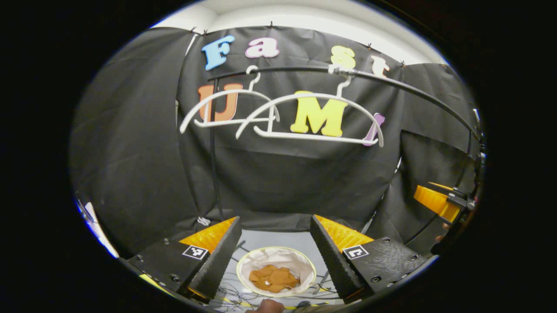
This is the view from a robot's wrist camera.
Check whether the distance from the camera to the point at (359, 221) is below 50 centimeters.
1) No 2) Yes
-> 1)
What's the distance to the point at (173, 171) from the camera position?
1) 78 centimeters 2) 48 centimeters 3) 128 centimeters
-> 1)
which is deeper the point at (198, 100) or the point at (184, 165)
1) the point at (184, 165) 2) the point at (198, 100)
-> 1)
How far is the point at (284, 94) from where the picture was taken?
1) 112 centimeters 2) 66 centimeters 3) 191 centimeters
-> 2)
